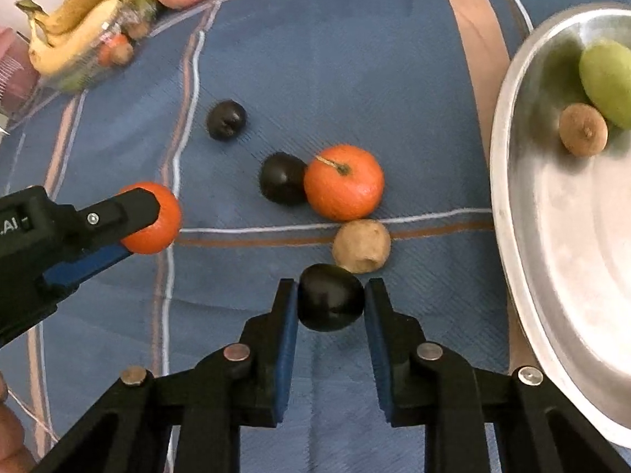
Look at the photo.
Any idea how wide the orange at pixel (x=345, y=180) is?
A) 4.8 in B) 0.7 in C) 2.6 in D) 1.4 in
D)
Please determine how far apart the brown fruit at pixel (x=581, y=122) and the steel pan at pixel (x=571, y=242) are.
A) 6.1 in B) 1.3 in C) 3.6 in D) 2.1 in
D)
